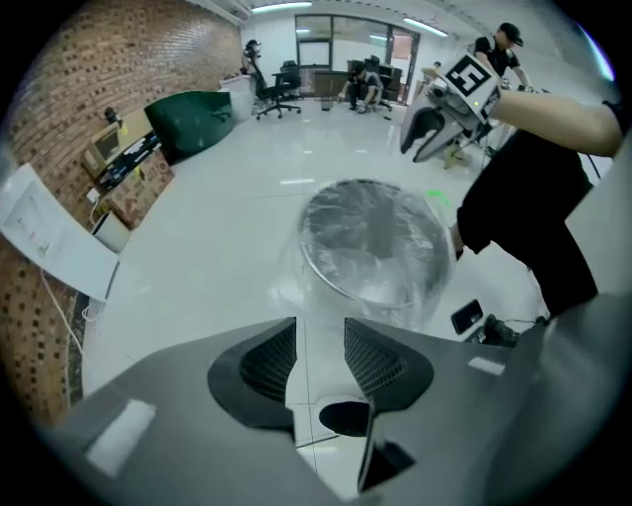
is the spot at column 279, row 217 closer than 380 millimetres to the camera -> No
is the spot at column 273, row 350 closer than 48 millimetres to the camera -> No
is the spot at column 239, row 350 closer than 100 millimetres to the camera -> Yes
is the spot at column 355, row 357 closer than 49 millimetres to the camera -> No
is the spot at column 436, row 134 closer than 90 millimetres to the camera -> No
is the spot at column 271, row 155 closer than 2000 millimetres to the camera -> Yes
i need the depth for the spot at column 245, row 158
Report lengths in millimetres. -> Maybe 776 millimetres.
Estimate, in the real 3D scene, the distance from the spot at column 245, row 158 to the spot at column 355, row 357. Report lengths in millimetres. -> Somewhere around 1042 millimetres.
